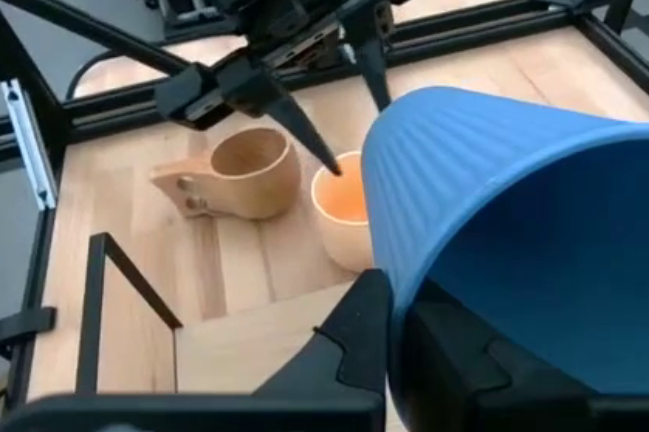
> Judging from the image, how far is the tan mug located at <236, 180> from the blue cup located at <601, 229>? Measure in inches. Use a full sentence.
A straight line from the tan mug located at <236, 180> to the blue cup located at <601, 229> would be 15 in long.
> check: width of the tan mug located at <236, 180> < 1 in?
No
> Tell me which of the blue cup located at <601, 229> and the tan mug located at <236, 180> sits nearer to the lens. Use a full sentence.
In the comparison between the blue cup located at <601, 229> and the tan mug located at <236, 180>, the closer to the camera is the blue cup.
